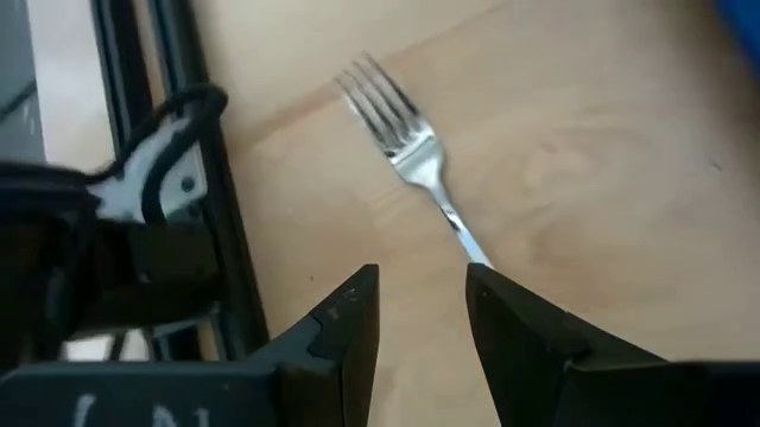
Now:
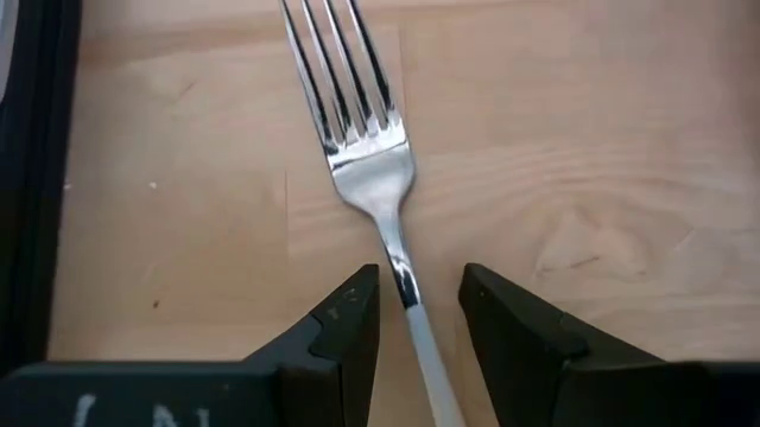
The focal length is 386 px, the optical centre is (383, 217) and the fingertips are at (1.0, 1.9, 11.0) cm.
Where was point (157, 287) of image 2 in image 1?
[309, 268]
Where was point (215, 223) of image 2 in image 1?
[330, 222]
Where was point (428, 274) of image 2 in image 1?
[469, 213]
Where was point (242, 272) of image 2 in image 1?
[353, 244]
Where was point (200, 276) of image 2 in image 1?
[330, 255]
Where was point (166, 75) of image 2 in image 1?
[276, 145]
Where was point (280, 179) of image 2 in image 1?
[360, 184]
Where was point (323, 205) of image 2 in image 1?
[390, 190]
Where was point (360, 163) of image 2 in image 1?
[411, 157]
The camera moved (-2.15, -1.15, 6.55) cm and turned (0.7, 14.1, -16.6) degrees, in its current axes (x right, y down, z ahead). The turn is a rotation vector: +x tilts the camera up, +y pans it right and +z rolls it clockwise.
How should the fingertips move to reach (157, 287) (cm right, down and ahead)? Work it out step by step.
Match in image 1: (309, 268)
Lens distortion: small
Without the rotation = (309, 268) rotated by (-0.7, -14.1, 16.6) degrees = (191, 238)
Shift in y = 238 - 287 = -49 px
Pixels from centre = 238 - 217 = 21 px
Depth = (focal length * move down - pixels from centre * move ahead) / shift = (386 * (-1.15) - 21 * 6.55) / (-49) = (-443.9 - 137.55) / (-49) = -581.45 / (-49) = 11.9 cm
Right of the camera = (x - centre x) * depth / focal length = (157 - 383) * 11.9 / 386 = -7.0 cm
Down from the camera = (y - centre y) * depth / focal length = (287 - 217) * 11.9 / 386 = 2.2 cm
Offset = (right, down, depth) - fingertips = (-7.0, 2.2, 11.9) - (1.0, 1.9, 11.0) = (-8.0, 0.3, 0.9) cm
Is that point where the fingertips would close? no
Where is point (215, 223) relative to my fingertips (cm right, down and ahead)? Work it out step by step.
Match in image 1: (330, 222)
Lens distortion: small
Without the rotation = (330, 222) rotated by (-0.7, -14.1, 16.6) degrees = (229, 196)
Shift in y = 196 - 223 = -27 px
Pixels from centre = 196 - 217 = -21 px
Depth = (focal length * move down - pixels from centre * move ahead) / shift = (386 * (-1.15) - (-21) * 6.55) / (-27) = (-443.9 - (-137.55)) / (-27) = -306.35 / (-27) = 11.3 cm
Right of the camera = (x - centre x) * depth / focal length = (215 - 383) * 11.3 / 386 = -4.9 cm
Down from the camera = (y - centre y) * depth / focal length = (223 - 217) * 11.3 / 386 = 0.2 cm
Offset = (right, down, depth) - fingertips = (-4.9, 0.2, 11.3) - (1.0, 1.9, 11.0) = (-5.9, -1.7, 0.3) cm
Is that point where the fingertips would close? no
